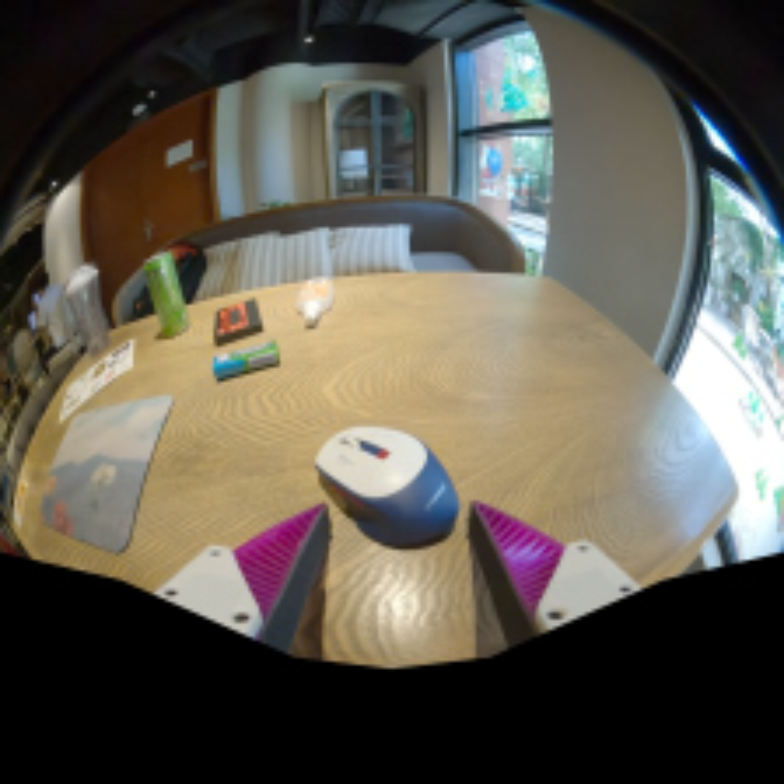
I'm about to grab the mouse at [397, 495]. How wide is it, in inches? 2.5 in
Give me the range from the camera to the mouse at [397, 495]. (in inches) 6.9 in
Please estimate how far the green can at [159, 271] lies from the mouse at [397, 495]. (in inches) 19.6 in
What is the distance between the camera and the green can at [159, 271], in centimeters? 35.8 cm
